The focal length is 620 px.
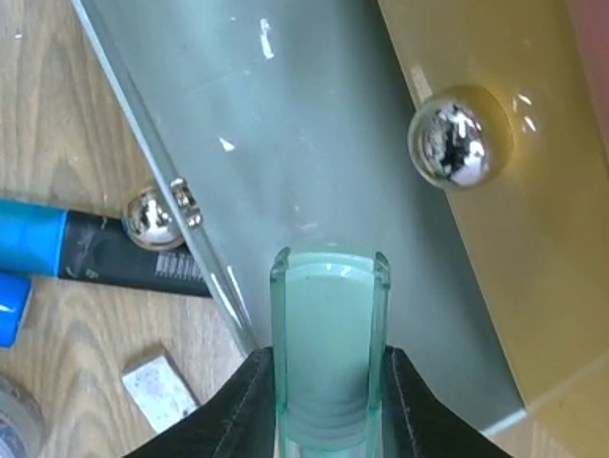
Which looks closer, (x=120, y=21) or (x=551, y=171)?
(x=551, y=171)

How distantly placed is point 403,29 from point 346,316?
7.5 centimetres

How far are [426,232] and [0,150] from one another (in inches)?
6.58

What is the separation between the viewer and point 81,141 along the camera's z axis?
0.826ft

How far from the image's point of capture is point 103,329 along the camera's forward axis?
264 mm

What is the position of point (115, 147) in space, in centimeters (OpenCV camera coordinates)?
(-7.4, -3.2, 25.4)

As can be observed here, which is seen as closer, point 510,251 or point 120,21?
point 510,251

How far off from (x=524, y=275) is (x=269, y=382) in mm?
72

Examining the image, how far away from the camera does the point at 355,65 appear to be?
0.240m

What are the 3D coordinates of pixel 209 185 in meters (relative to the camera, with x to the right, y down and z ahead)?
(-0.037, -0.017, 0.249)

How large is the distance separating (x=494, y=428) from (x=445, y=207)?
0.293ft

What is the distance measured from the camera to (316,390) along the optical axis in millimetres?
136

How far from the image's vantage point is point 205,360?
10.83 inches

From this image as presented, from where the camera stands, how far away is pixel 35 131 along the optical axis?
0.248m

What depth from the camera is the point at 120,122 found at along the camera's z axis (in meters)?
0.252

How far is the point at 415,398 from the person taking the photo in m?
0.106

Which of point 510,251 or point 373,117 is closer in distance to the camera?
point 510,251
